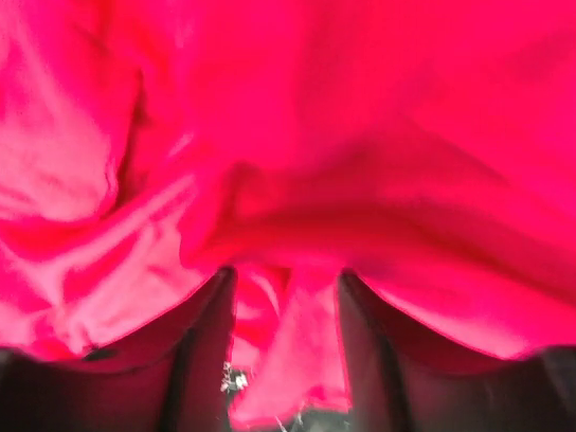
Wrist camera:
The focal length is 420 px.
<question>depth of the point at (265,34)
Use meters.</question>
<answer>0.122 meters.</answer>
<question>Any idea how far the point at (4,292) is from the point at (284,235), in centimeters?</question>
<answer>19.0 centimeters.</answer>
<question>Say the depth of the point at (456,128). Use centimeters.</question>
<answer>12.2 centimeters.</answer>
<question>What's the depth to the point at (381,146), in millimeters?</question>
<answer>131 millimeters.</answer>
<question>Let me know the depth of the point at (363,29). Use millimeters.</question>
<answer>116 millimeters.</answer>
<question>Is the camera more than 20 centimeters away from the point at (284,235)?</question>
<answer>No.</answer>
